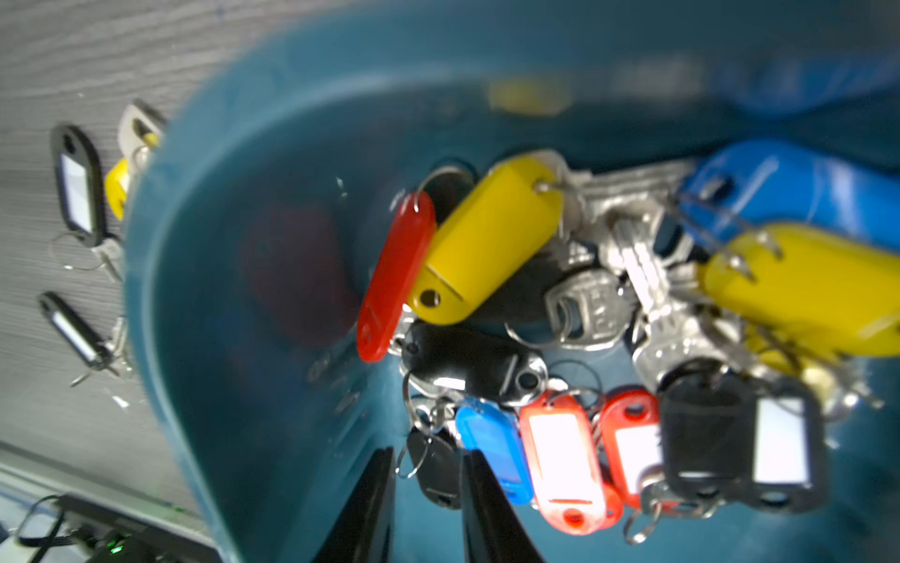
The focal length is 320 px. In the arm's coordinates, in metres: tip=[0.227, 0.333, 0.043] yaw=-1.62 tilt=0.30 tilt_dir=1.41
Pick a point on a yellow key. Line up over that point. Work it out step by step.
Yellow key: pixel (504, 221)
Going straight down, the gripper lands at: (455, 409)
Offset right in the picture: about 0.013 m
Offset up in the picture: about 0.069 m
Picture right, in the arm's axes = (cos(yaw), sin(yaw)) = (cos(-1.62), sin(-1.62)) = (-0.049, -0.999)
Picture up, in the arm's axes = (-sin(yaw), cos(yaw)) = (0.999, -0.049)
Move = offset right * picture right + offset up * picture up = 0.013 * (-0.049, -0.999) + 0.069 * (0.999, -0.049) = (0.068, -0.016) m
Target = tip + move = (0.227, 0.333) + (0.068, -0.016) = (0.295, 0.317) m
Length of the move = sqrt(0.068^2 + (-0.016)^2) = 0.070 m
Already lined up (within 0.02 m)? 0.070 >= 0.02, so no
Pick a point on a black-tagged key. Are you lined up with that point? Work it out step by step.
Black-tagged key: pixel (457, 358)
Going straight down, the gripper lands at: (455, 409)
Offset right in the picture: about 0.001 m
Offset up in the picture: about 0.023 m
Picture right, in the arm's axes = (cos(yaw), sin(yaw)) = (cos(-1.62), sin(-1.62)) = (-0.049, -0.999)
Picture up, in the arm's axes = (-sin(yaw), cos(yaw)) = (0.999, -0.049)
Move = offset right * picture right + offset up * picture up = 0.001 * (-0.049, -0.999) + 0.023 * (0.999, -0.049) = (0.023, -0.002) m
Target = tip + move = (0.227, 0.333) + (0.023, -0.002) = (0.250, 0.331) m
Length of the move = sqrt(0.023^2 + (-0.002)^2) = 0.023 m
Lined up (within 0.02 m)? 0.023 >= 0.02, so no
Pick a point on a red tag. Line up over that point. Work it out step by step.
Red tag: pixel (579, 503)
Going straight down, the gripper lands at: (455, 409)
Offset right in the picture: about 0.046 m
Offset up in the picture: about -0.027 m
Picture right, in the arm's axes = (cos(yaw), sin(yaw)) = (cos(-1.62), sin(-1.62)) = (-0.049, -0.999)
Picture up, in the arm's axes = (-sin(yaw), cos(yaw)) = (0.999, -0.049)
Move = offset right * picture right + offset up * picture up = 0.046 * (-0.049, -0.999) + (-0.027) * (0.999, -0.049) = (-0.029, -0.045) m
Target = tip + move = (0.227, 0.333) + (-0.029, -0.045) = (0.198, 0.288) m
Length of the move = sqrt((-0.029)^2 + (-0.045)^2) = 0.054 m
Already lined up (within 0.02 m)? 0.054 >= 0.02, so no
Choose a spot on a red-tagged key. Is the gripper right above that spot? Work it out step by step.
Red-tagged key: pixel (414, 225)
Going straight down, the gripper lands at: (455, 409)
Offset right in the picture: about -0.008 m
Offset up in the picture: about 0.066 m
Picture right, in the arm's axes = (cos(yaw), sin(yaw)) = (cos(-1.62), sin(-1.62)) = (-0.049, -0.999)
Picture up, in the arm's axes = (-sin(yaw), cos(yaw)) = (0.999, -0.049)
Move = offset right * picture right + offset up * picture up = -0.008 * (-0.049, -0.999) + 0.066 * (0.999, -0.049) = (0.066, 0.005) m
Target = tip + move = (0.227, 0.333) + (0.066, 0.005) = (0.293, 0.338) m
Length of the move = sqrt(0.066^2 + 0.005^2) = 0.066 m
Lined up (within 0.02 m)? 0.066 >= 0.02, so no
